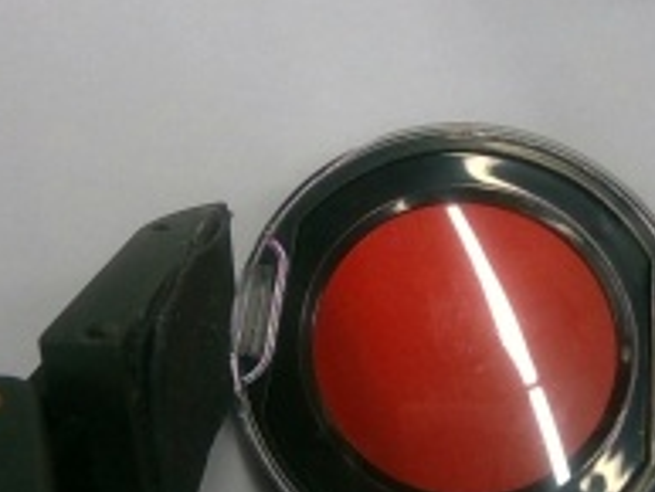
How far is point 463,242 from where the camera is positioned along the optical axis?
0.10 metres

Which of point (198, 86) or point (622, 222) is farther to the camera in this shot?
point (198, 86)

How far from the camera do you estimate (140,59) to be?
0.13m

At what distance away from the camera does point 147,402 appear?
0.07 m

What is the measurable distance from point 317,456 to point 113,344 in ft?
0.12

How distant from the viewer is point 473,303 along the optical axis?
0.317 feet

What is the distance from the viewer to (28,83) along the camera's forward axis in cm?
12.7

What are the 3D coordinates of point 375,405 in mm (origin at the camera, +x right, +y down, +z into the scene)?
(6, 20, 93)

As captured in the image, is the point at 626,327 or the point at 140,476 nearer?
the point at 140,476

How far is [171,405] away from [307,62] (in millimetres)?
69

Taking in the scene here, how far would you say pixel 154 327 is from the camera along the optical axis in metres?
0.07

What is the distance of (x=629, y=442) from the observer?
0.09 meters

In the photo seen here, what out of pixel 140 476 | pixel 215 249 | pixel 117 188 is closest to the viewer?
pixel 140 476

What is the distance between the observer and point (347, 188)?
10.3cm

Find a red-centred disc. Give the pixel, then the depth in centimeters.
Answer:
[466, 354], 9.4 centimeters

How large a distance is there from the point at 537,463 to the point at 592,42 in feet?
0.23

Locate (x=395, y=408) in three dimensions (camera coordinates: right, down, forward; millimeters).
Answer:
(9, 21, 92)

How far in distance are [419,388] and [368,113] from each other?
0.05 meters
